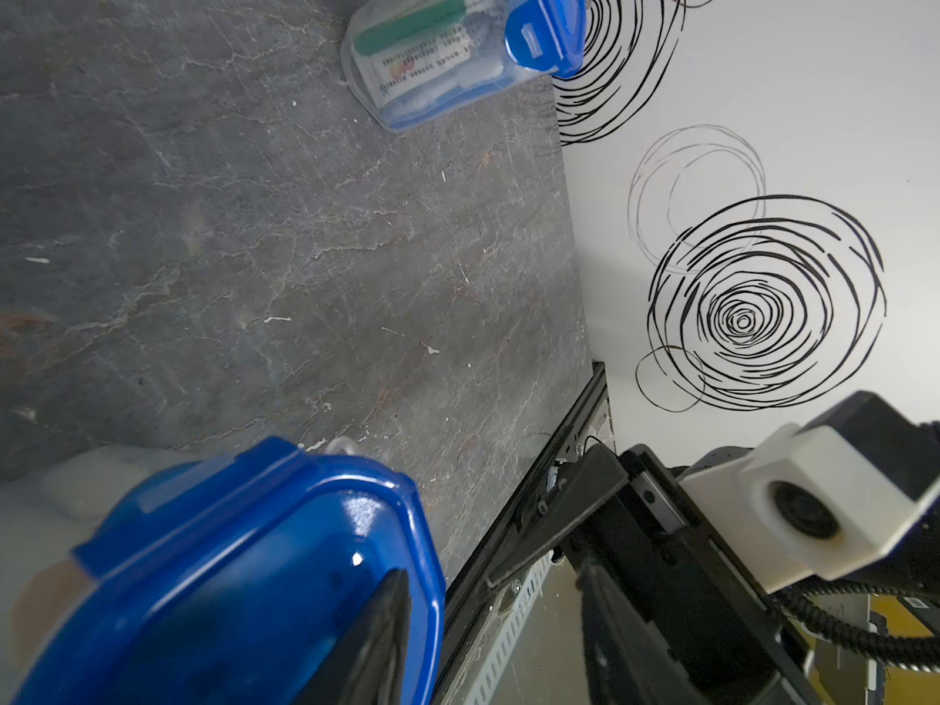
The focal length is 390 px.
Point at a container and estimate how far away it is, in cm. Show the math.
Pixel: (427, 54)
Edge pixels: (342, 65), (580, 65)
Size in pixels = 580 - 342 = 238 px
True size ≈ 15.8 cm
Depth = focal length × true size / size in pixels = 390 × 15.8 / 238 = 25.9 cm
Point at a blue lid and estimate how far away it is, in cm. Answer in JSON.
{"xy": [239, 556], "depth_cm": 7.0}
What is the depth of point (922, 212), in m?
0.497
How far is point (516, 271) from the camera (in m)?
0.475
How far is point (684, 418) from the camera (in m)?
0.727
